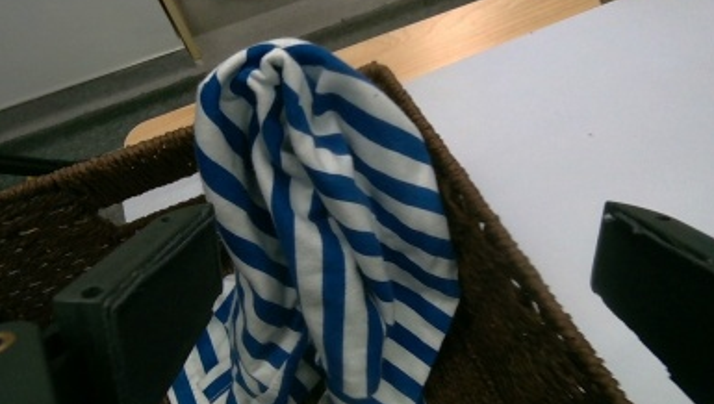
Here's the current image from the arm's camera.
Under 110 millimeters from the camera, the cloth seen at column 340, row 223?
no
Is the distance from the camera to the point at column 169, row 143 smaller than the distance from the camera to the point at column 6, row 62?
yes
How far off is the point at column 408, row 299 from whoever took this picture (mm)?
203 millimeters
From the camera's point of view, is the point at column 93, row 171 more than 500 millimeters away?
no
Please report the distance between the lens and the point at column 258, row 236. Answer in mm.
159 millimeters
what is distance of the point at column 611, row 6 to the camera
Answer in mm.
404 millimeters
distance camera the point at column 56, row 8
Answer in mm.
1067 millimeters
